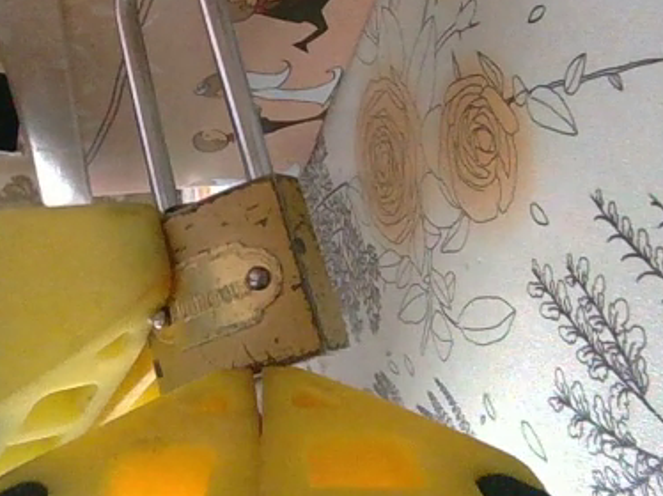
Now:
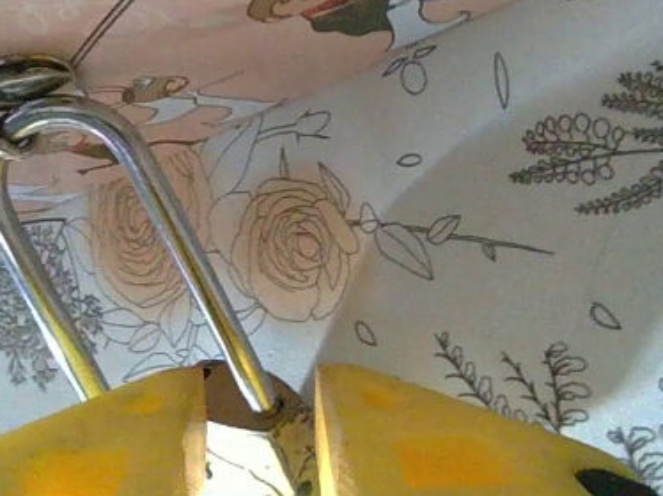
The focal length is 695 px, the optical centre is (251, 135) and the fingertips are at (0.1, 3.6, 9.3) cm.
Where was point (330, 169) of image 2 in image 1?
[485, 54]
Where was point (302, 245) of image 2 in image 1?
[480, 140]
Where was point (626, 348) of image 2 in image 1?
out of view
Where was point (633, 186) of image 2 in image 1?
out of view
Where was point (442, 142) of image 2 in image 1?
out of view
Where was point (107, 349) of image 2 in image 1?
[385, 292]
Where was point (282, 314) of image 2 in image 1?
[480, 216]
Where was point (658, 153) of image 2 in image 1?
out of view
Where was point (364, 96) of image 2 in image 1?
out of view
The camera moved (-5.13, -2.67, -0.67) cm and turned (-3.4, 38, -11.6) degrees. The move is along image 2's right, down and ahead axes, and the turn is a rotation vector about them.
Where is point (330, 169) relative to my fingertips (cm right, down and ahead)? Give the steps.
Match in image 1: (485, 54)
Lens distortion: small
Corrected for the turn = (485, 54) rotated by (3.4, -38, 11.6) degrees = (26, 12)
Parallax in x = 26 - 330 = -304 px
Pixels from centre = 26 - 251 = -225 px
Depth = (focal length * move right - pixels from centre * move ahead) / parallax = (695 * (-5.13) - (-225) * (-0.67)) / (-304) = (-3565.35 - 150.75) / (-304) = -3716.1 / (-304) = 12.2 cm
Right of the camera = (x - centre x) * depth / focal length = (330 - 251) * 12.2 / 695 = 1.4 cm
Down from the camera = (y - centre y) * depth / focal length = (169 - 135) * 12.2 / 695 = 0.6 cm
From the fingertips = (right, down, depth) - fingertips = (1.4, 0.6, 12.2) - (0.1, 3.6, 9.3) = (1.3, -3.0, 2.9) cm
Between the fingers? no
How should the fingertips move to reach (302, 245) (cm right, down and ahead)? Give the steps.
Match in image 1: (480, 140)
Lens distortion: small
Corrected for the turn = (480, 140) rotated by (3.4, -38, 11.6) degrees = (3, 95)
Parallax in x = 3 - 302 = -299 px
Pixels from centre = 3 - 251 = -248 px
Depth = (focal length * move right - pixels from centre * move ahead) / parallax = (695 * (-5.13) - (-248) * (-0.67)) / (-299) = (-3565.35 - 166.16) / (-299) = -3731.51 / (-299) = 12.5 cm
Right of the camera = (x - centre x) * depth / focal length = (302 - 251) * 12.5 / 695 = 0.9 cm
Down from the camera = (y - centre y) * depth / focal length = (245 - 135) * 12.5 / 695 = 2.0 cm
From the fingertips = (right, down, depth) - fingertips = (0.9, 2.0, 12.5) - (0.1, 3.6, 9.3) = (0.8, -1.6, 3.2) cm
Between the fingers? no
